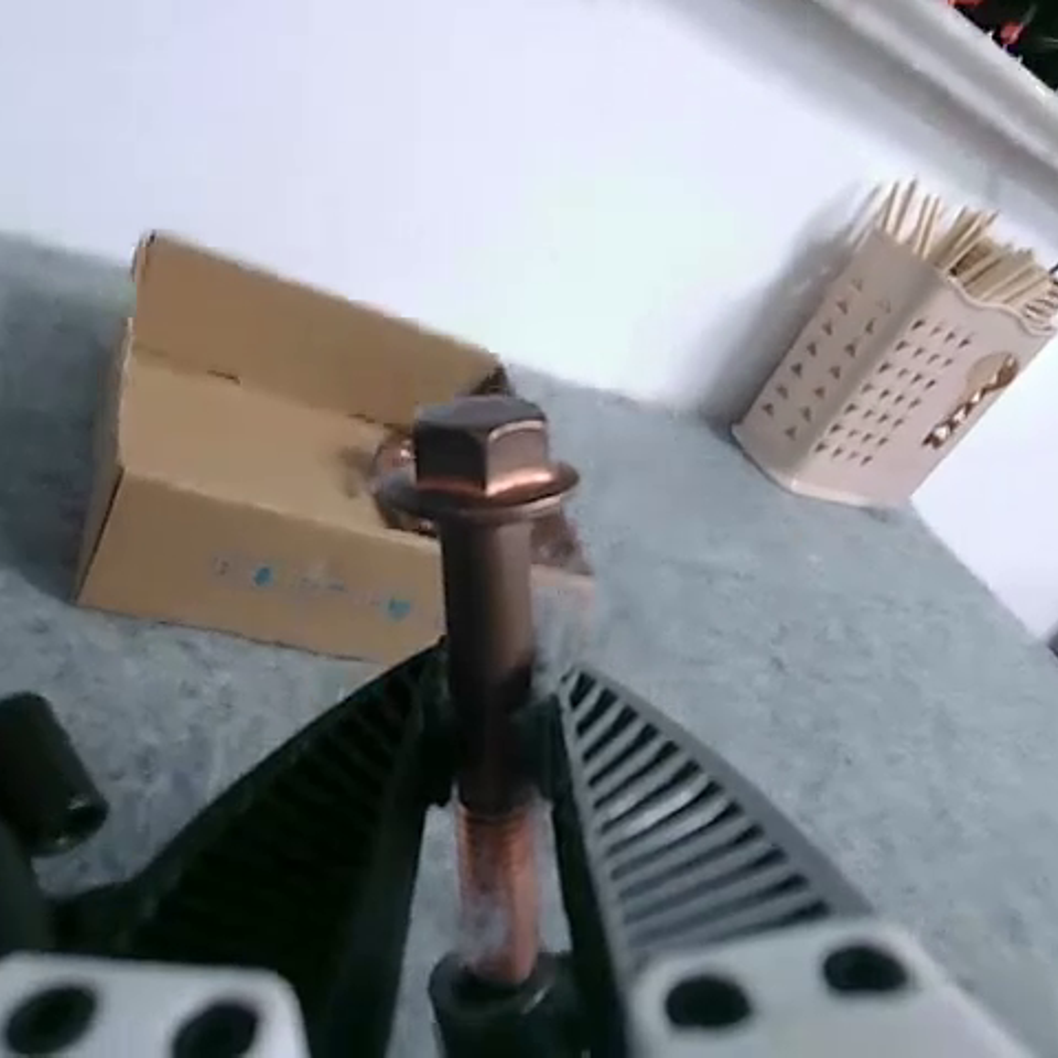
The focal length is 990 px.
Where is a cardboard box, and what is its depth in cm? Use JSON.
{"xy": [256, 386], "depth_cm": 40.3}
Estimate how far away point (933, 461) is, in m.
0.608
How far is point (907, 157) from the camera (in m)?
0.540
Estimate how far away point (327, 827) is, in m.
0.097
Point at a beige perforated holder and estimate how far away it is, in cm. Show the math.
Location: (900, 364)
Endpoints: (816, 495), (957, 287)
Size in pixels = √((957 − 816)² + (495 − 287)²) = 251 px
Actual size ≈ 13.9 cm
Depth = focal length × actual size / size in pixels = 990 × 13.9 / 251 = 54.8 cm
